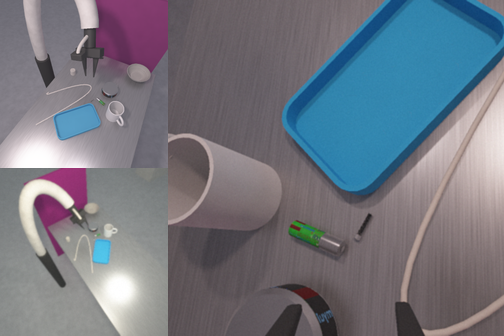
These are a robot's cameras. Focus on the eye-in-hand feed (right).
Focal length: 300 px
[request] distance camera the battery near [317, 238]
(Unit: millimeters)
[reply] 254 millimeters
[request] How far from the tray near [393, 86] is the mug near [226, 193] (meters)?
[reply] 0.169 meters
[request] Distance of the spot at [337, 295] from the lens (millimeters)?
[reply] 250 millimeters
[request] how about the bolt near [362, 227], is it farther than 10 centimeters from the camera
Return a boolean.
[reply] true
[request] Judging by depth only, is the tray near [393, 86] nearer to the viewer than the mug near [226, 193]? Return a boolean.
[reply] false
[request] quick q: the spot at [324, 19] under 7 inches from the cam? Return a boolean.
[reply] false
